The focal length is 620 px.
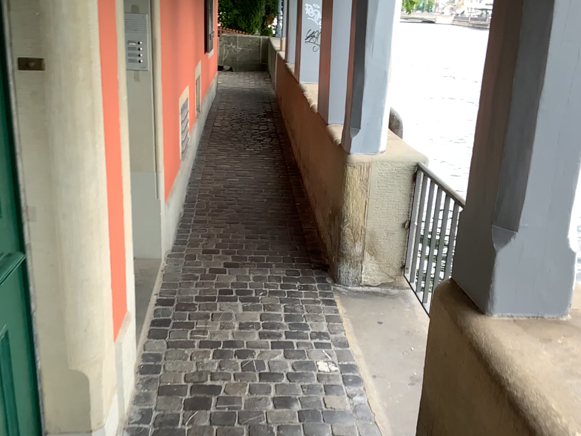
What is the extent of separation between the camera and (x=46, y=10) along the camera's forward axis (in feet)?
5.19

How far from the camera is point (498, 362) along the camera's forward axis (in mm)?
1361

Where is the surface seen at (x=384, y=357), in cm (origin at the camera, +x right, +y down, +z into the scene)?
(43, 63, 279)

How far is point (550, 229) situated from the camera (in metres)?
1.52

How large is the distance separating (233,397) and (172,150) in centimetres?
196

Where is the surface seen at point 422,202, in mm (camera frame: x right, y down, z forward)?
(702, -81, 3294)

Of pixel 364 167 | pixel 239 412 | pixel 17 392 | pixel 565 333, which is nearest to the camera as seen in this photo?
pixel 565 333

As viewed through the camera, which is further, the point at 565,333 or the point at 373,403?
the point at 373,403

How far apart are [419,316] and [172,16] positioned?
227 cm

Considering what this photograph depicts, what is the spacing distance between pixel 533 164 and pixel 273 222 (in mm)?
3080

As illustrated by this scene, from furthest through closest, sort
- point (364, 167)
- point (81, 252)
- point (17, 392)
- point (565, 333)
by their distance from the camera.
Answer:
point (364, 167), point (81, 252), point (17, 392), point (565, 333)

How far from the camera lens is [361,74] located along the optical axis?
324cm

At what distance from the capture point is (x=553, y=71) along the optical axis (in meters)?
1.39

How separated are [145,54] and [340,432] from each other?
192 cm

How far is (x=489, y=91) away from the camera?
153 cm

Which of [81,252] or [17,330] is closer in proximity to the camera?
[17,330]

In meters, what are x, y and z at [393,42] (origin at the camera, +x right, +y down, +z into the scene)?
(0.52, -0.89, 3.17)

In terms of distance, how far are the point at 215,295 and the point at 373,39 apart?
1.55 metres

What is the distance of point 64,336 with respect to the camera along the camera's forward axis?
187 centimetres

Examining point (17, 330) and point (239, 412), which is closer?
point (17, 330)

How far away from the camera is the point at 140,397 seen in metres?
2.38

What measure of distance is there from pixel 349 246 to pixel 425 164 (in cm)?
61

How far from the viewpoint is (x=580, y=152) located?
1.47 meters
